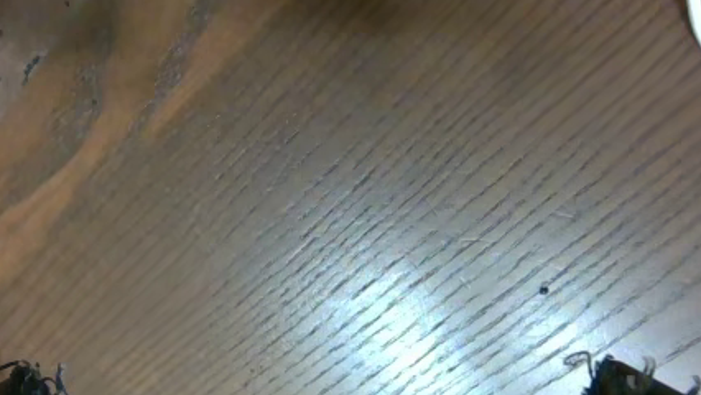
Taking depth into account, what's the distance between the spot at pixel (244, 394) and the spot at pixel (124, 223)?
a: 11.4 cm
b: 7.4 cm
b
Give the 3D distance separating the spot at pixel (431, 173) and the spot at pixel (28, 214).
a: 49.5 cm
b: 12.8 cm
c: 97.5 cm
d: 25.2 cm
b
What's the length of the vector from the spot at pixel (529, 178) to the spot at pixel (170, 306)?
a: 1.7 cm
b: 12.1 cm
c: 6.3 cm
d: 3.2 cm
b
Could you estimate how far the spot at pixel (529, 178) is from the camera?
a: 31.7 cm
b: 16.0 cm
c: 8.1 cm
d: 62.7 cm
b
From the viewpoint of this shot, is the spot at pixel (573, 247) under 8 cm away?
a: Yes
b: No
b
